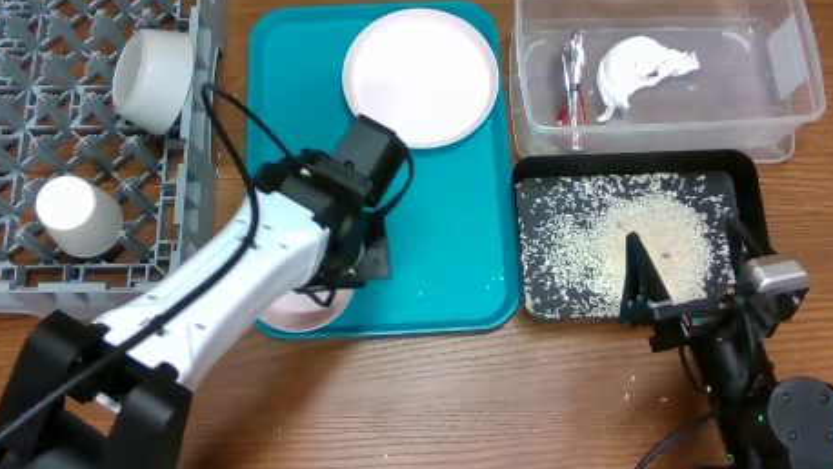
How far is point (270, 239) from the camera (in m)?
0.547
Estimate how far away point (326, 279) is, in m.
0.766
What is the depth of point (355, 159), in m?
0.671
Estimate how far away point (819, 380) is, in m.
0.592
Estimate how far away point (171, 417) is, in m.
0.420
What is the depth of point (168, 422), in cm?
41.9
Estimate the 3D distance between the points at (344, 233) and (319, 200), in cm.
3.3
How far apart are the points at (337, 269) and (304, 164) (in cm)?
13.9
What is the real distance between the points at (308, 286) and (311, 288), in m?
0.005
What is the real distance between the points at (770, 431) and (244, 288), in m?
0.384
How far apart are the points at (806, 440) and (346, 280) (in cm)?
39.1
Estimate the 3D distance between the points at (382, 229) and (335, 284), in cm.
6.7
